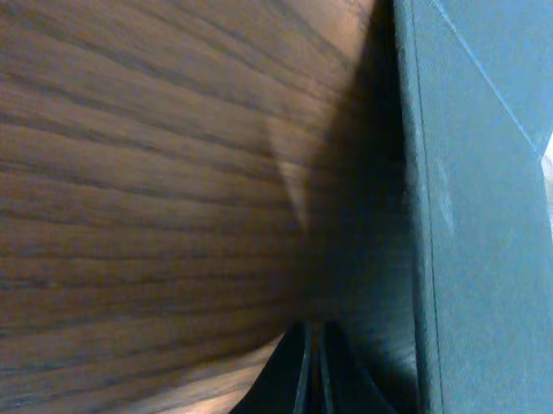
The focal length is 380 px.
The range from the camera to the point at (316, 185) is 9.3 cm.
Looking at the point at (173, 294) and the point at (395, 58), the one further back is the point at (395, 58).
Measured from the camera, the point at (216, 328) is 8.6 cm away.
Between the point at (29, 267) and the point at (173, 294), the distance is 2.5 cm.
